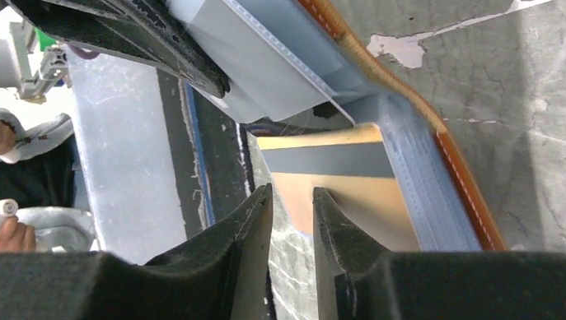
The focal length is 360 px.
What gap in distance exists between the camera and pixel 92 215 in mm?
687

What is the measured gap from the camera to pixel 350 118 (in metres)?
0.109

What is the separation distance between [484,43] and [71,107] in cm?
70.8

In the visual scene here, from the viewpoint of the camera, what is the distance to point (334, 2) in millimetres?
169

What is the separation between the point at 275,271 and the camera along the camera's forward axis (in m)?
0.250

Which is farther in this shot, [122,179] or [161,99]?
[122,179]

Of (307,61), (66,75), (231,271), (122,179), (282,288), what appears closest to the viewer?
(231,271)

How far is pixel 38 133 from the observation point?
972 millimetres

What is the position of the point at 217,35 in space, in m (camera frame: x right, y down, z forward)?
(-0.019, -0.037, 0.107)

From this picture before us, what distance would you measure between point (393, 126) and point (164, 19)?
7.7cm

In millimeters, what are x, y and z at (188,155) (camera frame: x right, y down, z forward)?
(-81, -4, 313)

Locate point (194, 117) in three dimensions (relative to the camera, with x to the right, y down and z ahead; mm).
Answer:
(-72, -35, 297)

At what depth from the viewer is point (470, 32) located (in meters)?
0.124

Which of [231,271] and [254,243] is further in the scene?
[254,243]

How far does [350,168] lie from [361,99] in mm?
28

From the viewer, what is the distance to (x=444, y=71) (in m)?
0.134

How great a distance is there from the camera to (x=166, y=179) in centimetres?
36.3

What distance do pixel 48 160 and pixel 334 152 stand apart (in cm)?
106.5

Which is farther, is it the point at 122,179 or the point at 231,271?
the point at 122,179

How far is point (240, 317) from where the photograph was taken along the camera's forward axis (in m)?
0.088

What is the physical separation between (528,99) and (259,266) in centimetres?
10.6

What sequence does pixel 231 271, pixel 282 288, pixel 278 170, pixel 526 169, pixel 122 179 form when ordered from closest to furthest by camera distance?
pixel 231 271, pixel 526 169, pixel 278 170, pixel 282 288, pixel 122 179
